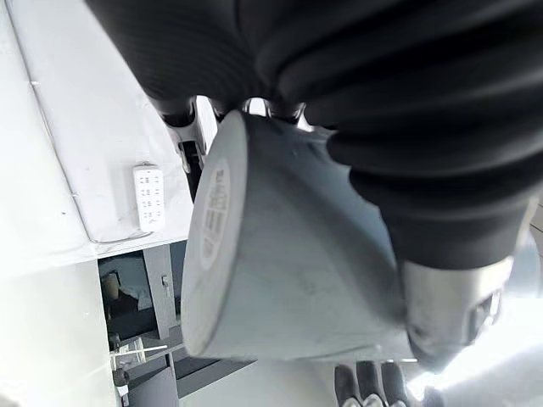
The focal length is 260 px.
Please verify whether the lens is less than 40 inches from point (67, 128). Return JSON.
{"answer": true}
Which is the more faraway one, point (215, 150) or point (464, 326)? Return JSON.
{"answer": "point (215, 150)"}
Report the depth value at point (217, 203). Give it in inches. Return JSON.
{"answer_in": 3.6}
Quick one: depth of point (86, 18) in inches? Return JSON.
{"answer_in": 18.0}
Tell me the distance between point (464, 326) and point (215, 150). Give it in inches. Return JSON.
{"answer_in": 4.1}
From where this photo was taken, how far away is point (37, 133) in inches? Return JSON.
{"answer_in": 20.1}
